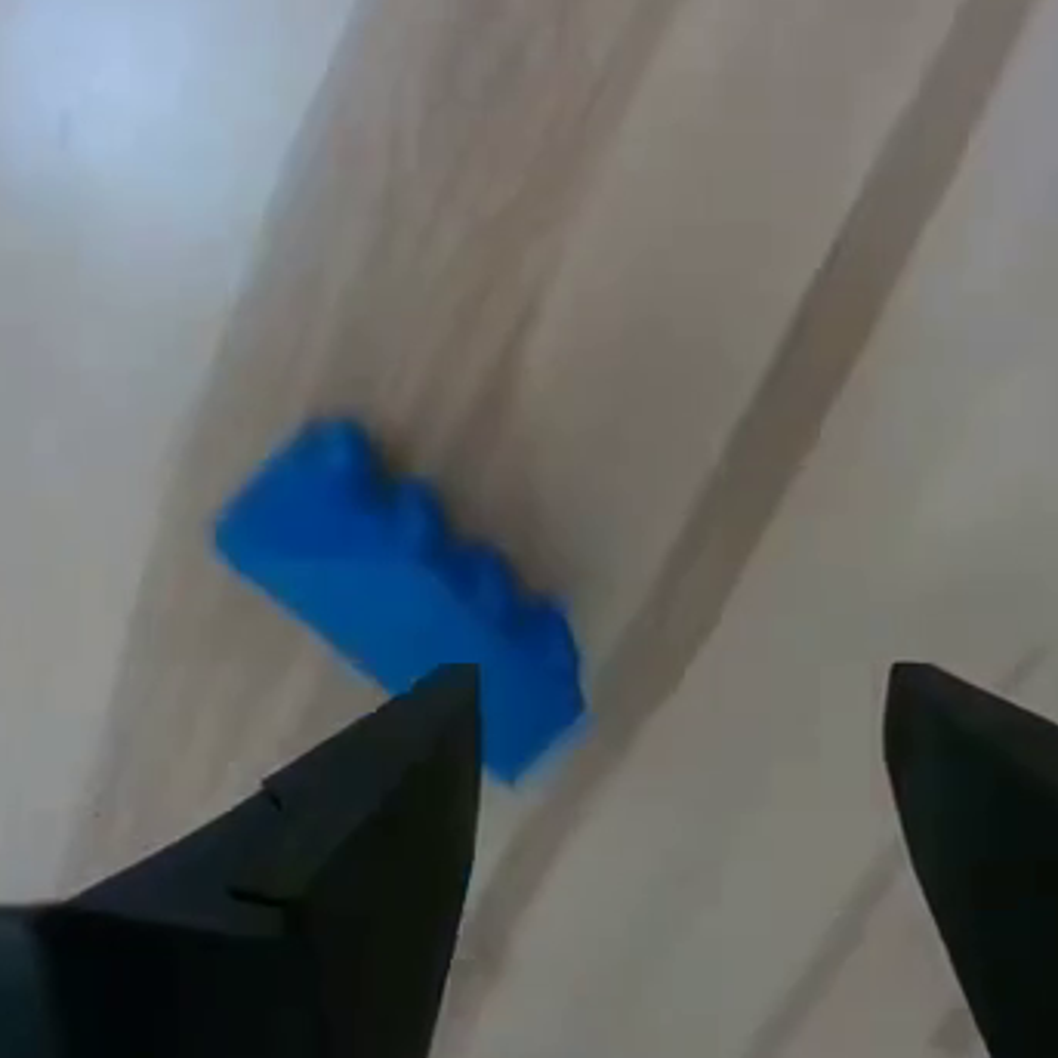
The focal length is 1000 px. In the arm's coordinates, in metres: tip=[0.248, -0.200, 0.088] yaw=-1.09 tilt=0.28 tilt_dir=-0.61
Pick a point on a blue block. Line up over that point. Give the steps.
Blue block: at (396, 590)
Going straight down, the gripper lands at: (533, 554)
Offset right in the picture ≈ -0.027 m
Offset up in the picture ≈ 0.005 m, ignoring height (the point only appears below the landing spot because of the viewpoint)
Picture right, in the arm's axes = (cos(yaw), sin(yaw)) = (cos(-1.09), sin(-1.09)) = (0.462, -0.887)
Picture up, in the arm's axes = (-sin(yaw), cos(yaw)) = (0.887, 0.462)
Move = offset right · picture right + offset up · picture up = -0.027 · (0.462, -0.887) + 0.005 · (0.887, 0.462) = (-0.008, 0.026) m
Goal = tip + move = (0.248, -0.200) + (-0.008, 0.026) = (0.240, -0.174) m
Distance to move = √((-0.008)² + 0.026²) = 0.027 m
Lined up before the move (within 0.02 m)? 0.027 ≥ 0.02, so no
